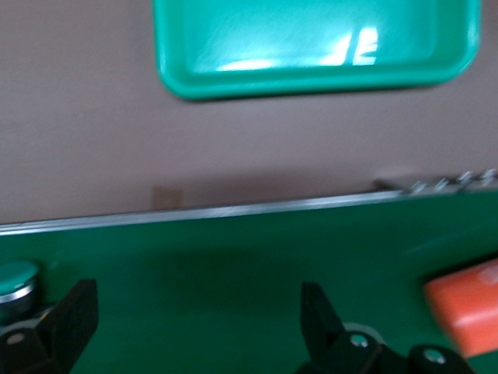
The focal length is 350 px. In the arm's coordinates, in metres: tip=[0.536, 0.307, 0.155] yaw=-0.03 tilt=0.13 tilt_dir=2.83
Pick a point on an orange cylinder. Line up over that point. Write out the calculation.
Orange cylinder: pixel (469, 299)
Spot straight below the gripper: (225, 236)
Offset right in the picture ~ 0.161 m
Offset up in the picture ~ -0.035 m
Picture right, in the arm's axes = (cos(yaw), sin(yaw)) = (cos(-0.03), sin(-0.03)) = (1.000, -0.030)
Picture up, in the arm's axes = (-sin(yaw), cos(yaw)) = (0.030, 1.000)
Move = offset right * picture right + offset up * picture up = 0.161 * (1.000, -0.030) + (-0.035) * (0.030, 1.000) = (0.160, -0.040) m
New position = tip + move = (0.536, 0.307) + (0.160, -0.040) = (0.696, 0.267) m
Distance to move = sqrt(0.160**2 + (-0.040)**2) = 0.165 m
Lined up before the move (within 0.02 m)? 0.165 >= 0.02, so no
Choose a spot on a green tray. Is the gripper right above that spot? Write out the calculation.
Green tray: pixel (387, 18)
Spot straight below the gripper: (225, 236)
Offset right in the picture ~ 0.131 m
Offset up in the picture ~ 0.169 m
Picture right, in the arm's axes = (cos(yaw), sin(yaw)) = (cos(-0.03), sin(-0.03)) = (1.000, -0.030)
Picture up, in the arm's axes = (-sin(yaw), cos(yaw)) = (0.030, 1.000)
Move = offset right * picture right + offset up * picture up = 0.131 * (1.000, -0.030) + 0.169 * (0.030, 1.000) = (0.136, 0.165) m
New position = tip + move = (0.536, 0.307) + (0.136, 0.165) = (0.672, 0.472) m
Distance to move = sqrt(0.136**2 + 0.165**2) = 0.214 m
Lined up (within 0.02 m)? 0.214 >= 0.02, so no
